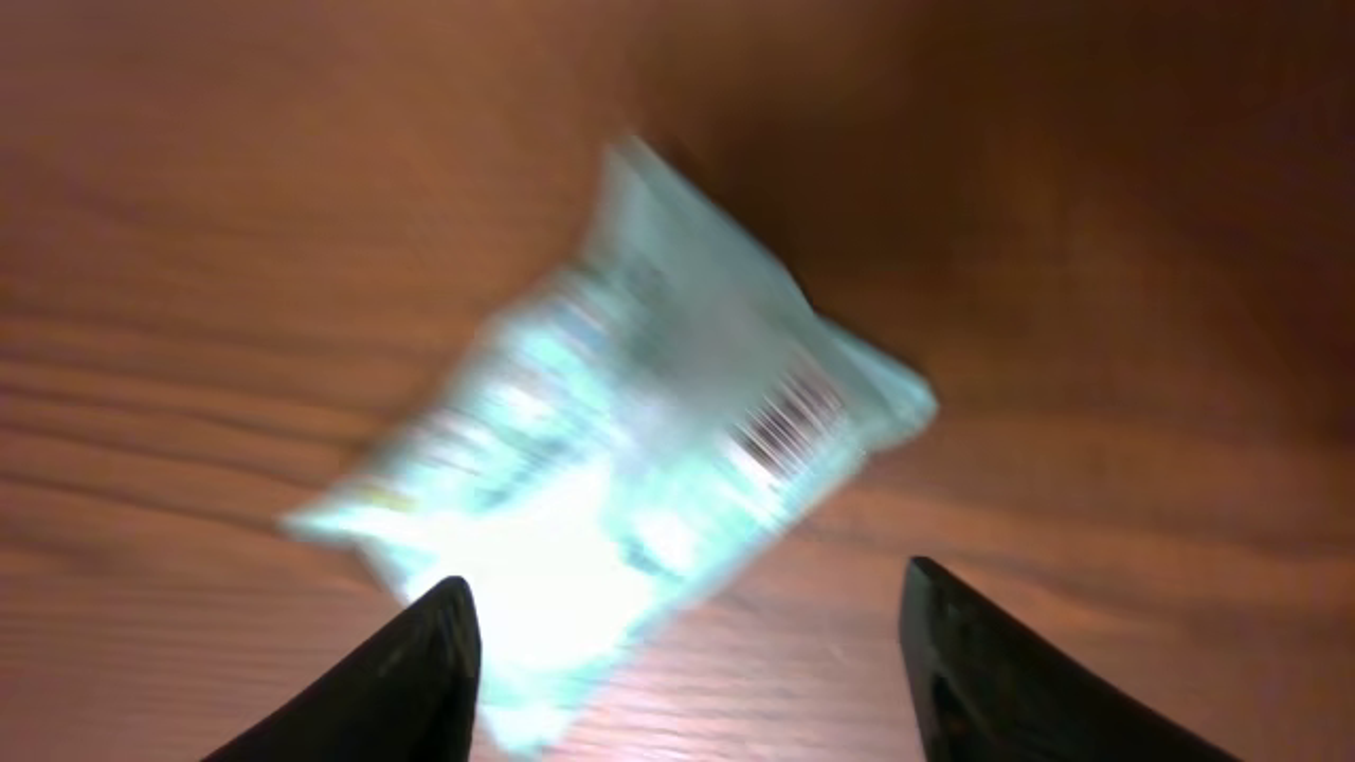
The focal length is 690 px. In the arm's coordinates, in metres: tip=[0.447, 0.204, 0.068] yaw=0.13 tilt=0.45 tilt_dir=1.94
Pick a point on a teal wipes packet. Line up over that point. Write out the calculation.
Teal wipes packet: at (661, 409)
Going straight down, the gripper lands at: (705, 523)
Error right in the picture: about -0.011 m
Error up in the picture: about 0.028 m
Picture right, in the arm's axes = (cos(yaw), sin(yaw)) = (cos(0.13), sin(0.13)) = (0.992, 0.130)
Picture up, in the arm's axes = (-sin(yaw), cos(yaw)) = (-0.130, 0.992)
Move = error right * picture right + error up * picture up = -0.011 * (0.992, 0.130) + 0.028 * (-0.130, 0.992) = (-0.015, 0.026) m
Goal = tip + move = (0.447, 0.204) + (-0.015, 0.026) = (0.432, 0.230) m
Length of the move = sqrt((-0.015)^2 + 0.026^2) = 0.030 m
Already lined up (within 0.02 m)? 0.030 >= 0.02, so no
